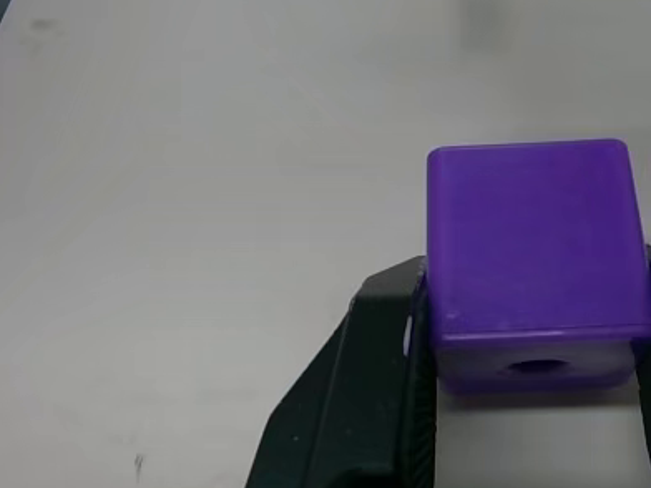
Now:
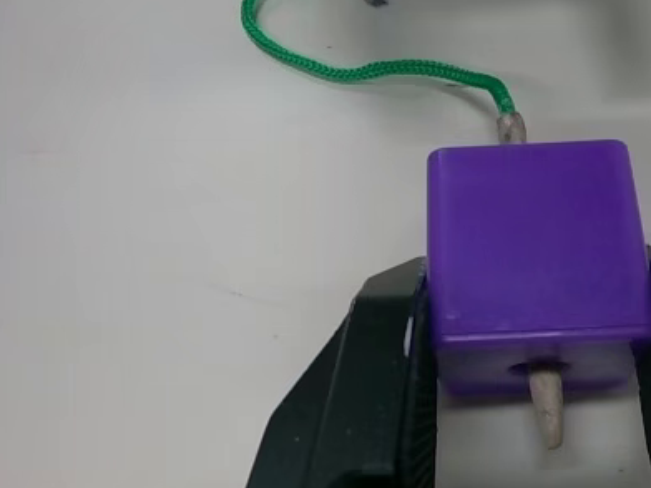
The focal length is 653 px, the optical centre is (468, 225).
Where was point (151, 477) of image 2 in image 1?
[158, 187]
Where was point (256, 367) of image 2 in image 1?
[252, 118]
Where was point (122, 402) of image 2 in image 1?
[141, 134]
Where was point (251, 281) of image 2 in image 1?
[257, 58]
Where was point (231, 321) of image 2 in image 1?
[237, 85]
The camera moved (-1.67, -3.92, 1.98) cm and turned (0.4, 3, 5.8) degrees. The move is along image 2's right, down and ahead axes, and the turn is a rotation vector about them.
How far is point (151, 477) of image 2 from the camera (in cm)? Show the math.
Match in image 1: (158, 187)
Lens distortion: small
With the camera's turn undone = (158, 187) rotated by (-0.4, -3, -5.8) degrees = (113, 225)
Disparity in y = 225 − 477 = -252 px
Pixels from centre = 225 − 225 = 0 px
Depth = (focal length × move down − pixels from centre × move ahead) ÷ disparity = (653 × (-3.92) − 0 × 1.98) ÷ (-252) = (-2559.76 − 0) ÷ (-252) = -2559.76 ÷ (-252) = 10.2 cm
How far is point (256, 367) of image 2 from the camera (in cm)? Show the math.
Match in image 1: (252, 118)
Lens distortion: small
With the camera's turn undone = (252, 118) rotated by (-0.4, -3, -5.8) degrees = (204, 145)
Disparity in y = 145 − 367 = -222 px
Pixels from centre = 145 − 225 = -80 px
Depth = (focal length × move down − pixels from centre × move ahead) ÷ disparity = (653 × (-3.92) − (-80) × 1.98) ÷ (-222) = (-2559.76 − (-158.4)) ÷ (-222) = -2401.36 ÷ (-222) = 10.8 cm
